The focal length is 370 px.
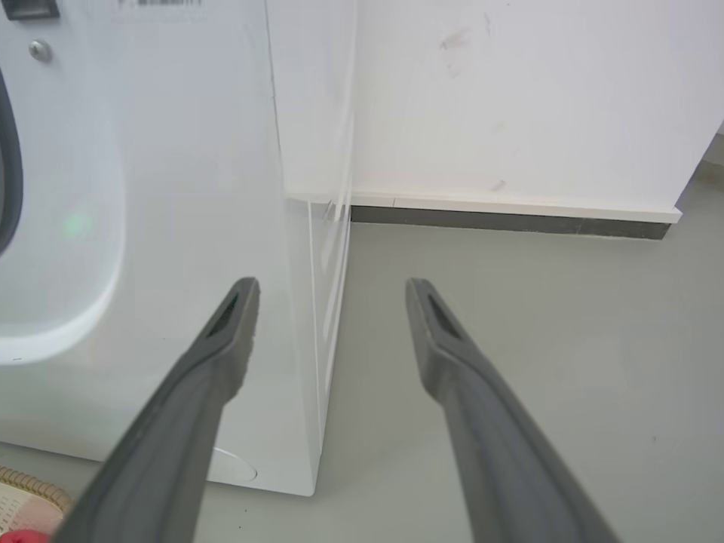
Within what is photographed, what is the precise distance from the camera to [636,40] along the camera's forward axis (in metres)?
0.614

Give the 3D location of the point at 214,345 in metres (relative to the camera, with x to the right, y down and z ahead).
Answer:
(-0.033, 0.016, 0.080)

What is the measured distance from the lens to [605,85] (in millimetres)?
658

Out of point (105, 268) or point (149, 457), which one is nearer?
point (149, 457)

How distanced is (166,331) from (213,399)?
179 millimetres

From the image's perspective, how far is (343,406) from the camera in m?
0.525

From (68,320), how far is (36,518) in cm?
22.5

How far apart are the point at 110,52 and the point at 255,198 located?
73 millimetres

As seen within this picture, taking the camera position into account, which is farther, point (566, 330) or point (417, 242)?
point (417, 242)

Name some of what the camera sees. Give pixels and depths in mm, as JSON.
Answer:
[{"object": "white skirting board", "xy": [509, 205], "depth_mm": 801}, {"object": "grey gasket", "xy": [1, 151], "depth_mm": 170}]

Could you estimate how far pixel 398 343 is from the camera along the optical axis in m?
0.615

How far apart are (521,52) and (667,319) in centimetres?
51.9

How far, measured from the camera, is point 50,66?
5.61 inches

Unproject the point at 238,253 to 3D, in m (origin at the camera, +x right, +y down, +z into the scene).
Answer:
(-0.061, -0.009, 0.179)

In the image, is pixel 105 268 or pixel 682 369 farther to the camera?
pixel 682 369

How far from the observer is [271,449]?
0.330 m

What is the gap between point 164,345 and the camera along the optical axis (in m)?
0.236

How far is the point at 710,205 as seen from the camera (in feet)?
3.171
